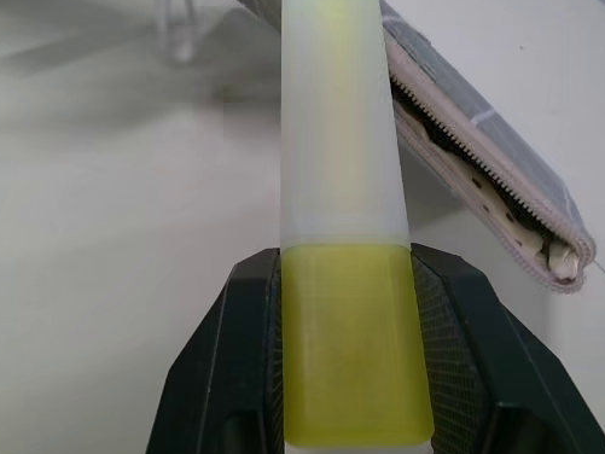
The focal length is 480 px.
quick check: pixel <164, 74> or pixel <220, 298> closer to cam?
Going with pixel <220, 298>.
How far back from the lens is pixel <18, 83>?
The depth is 19.2 centimetres.
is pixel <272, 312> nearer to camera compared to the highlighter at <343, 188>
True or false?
True.
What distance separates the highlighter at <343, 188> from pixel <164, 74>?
I'd say 16.2 centimetres.
